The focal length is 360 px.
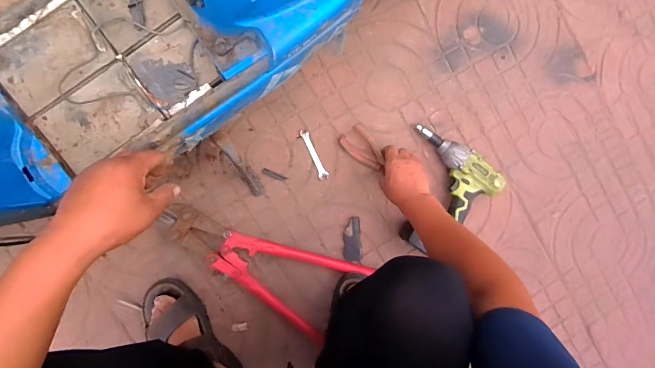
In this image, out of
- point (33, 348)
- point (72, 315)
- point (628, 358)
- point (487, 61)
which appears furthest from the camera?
point (628, 358)

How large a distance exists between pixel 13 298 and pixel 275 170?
516mm

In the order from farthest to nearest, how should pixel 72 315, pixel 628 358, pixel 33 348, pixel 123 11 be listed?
1. pixel 628 358
2. pixel 72 315
3. pixel 123 11
4. pixel 33 348

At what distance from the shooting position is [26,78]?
0.499 meters

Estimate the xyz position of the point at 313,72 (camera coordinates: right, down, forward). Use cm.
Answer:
(-3.0, -24.0, 78.0)

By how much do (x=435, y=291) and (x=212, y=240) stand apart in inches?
20.34

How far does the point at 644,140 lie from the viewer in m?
0.911

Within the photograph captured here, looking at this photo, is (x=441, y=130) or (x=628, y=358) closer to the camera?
(x=441, y=130)

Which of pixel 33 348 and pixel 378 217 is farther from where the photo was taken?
pixel 378 217

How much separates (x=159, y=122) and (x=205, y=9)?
16.9 centimetres

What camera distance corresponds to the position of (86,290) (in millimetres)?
750

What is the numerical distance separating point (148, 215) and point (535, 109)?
0.849m

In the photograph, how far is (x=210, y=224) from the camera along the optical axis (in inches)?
30.16

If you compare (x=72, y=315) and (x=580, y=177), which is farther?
(x=580, y=177)

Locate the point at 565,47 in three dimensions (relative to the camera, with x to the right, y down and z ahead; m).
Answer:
(0.563, -0.322, 0.852)

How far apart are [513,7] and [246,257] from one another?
828 mm

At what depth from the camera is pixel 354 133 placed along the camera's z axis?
788 millimetres

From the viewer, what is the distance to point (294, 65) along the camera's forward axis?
551 millimetres

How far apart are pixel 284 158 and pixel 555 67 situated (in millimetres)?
673

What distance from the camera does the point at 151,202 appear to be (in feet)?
1.290

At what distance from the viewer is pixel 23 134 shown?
1.589 ft

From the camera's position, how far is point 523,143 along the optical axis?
0.852 m

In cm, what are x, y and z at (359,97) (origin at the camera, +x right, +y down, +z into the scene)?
(6.9, -19.0, 79.2)
